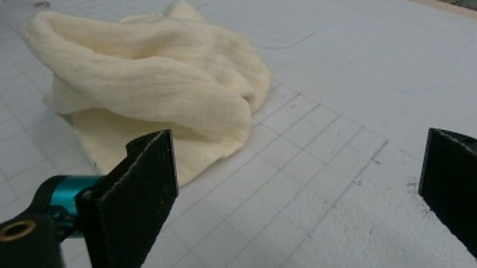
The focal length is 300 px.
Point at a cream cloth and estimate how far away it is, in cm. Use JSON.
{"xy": [158, 71], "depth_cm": 17.1}
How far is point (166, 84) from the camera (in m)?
0.174
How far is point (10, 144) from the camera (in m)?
0.202
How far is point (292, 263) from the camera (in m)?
0.148
